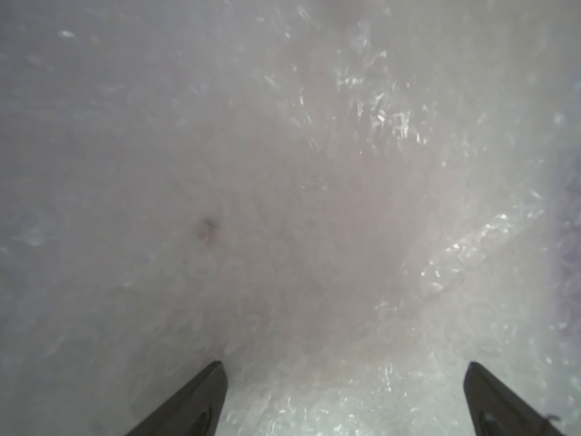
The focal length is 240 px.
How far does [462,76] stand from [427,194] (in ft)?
0.213

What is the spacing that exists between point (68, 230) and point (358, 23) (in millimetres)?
137

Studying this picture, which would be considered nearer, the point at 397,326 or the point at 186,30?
the point at 186,30

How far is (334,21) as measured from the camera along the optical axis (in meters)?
0.110

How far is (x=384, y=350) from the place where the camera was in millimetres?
117

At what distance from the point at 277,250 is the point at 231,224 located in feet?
0.069

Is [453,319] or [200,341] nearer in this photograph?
[200,341]

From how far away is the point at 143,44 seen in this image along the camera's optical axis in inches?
3.67

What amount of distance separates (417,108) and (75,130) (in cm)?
13.9

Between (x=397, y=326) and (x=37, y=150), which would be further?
(x=397, y=326)

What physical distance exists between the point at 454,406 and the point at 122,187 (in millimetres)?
196

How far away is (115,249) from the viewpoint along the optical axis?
0.294 feet

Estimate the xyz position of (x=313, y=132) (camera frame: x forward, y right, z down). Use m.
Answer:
(0.108, 0.011, -0.035)

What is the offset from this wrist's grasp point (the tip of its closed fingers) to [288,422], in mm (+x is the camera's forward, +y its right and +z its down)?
(11, -13, 29)

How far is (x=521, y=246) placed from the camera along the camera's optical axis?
0.140 m

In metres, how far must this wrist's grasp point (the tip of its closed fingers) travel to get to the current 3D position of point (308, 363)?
0.015

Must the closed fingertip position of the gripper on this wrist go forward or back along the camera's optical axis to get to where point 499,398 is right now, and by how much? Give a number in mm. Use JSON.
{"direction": "back", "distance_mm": 31}

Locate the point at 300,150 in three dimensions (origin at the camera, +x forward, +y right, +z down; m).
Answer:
(0.106, 0.005, -0.027)

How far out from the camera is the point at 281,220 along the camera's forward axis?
10.4 cm

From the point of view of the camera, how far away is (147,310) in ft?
0.298

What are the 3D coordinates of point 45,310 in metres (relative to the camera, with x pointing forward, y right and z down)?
(0.084, -0.074, 0.027)

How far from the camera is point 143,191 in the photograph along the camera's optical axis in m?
0.093

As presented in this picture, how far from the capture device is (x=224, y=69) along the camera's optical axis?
100 mm

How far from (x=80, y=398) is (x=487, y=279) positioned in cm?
19.6

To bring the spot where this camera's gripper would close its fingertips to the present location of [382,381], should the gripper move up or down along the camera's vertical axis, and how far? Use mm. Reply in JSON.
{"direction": "down", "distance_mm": 25}
